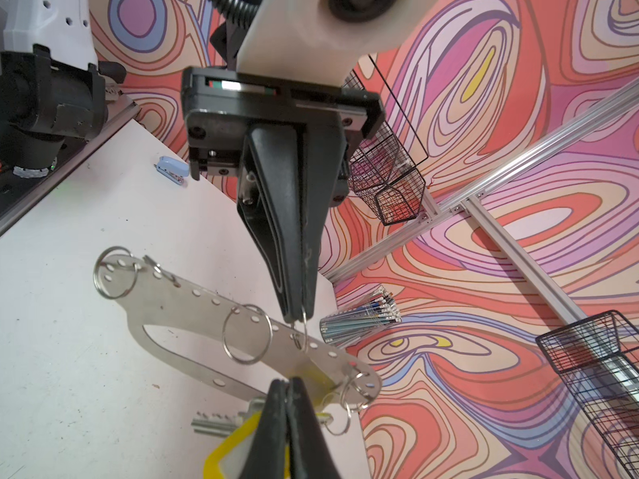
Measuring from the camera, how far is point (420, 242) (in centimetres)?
85.8

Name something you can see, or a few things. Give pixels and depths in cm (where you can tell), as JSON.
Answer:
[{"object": "keyring", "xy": [224, 340]}, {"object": "small blue stapler", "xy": [171, 169], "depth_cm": 50.4}]

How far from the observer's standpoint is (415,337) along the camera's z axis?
2.354 ft

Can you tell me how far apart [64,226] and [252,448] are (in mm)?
398

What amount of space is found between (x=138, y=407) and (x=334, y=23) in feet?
1.229

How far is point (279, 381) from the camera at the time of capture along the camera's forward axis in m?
0.089

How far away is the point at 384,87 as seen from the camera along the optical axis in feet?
2.028

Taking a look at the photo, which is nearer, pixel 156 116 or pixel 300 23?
pixel 300 23

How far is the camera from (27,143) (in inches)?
10.24

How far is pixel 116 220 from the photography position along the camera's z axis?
0.369 m

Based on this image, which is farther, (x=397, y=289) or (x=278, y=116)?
(x=397, y=289)

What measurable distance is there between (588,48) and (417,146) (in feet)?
1.164

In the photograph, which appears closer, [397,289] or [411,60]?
[411,60]

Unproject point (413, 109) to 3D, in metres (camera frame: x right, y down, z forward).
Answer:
(0.210, -0.282, 0.661)

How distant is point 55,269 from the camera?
0.894ft

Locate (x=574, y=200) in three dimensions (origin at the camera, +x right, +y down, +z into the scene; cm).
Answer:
(55.6, -8.2, 68.8)

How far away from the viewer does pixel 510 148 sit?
76.9 cm

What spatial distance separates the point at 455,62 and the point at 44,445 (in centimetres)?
84.6
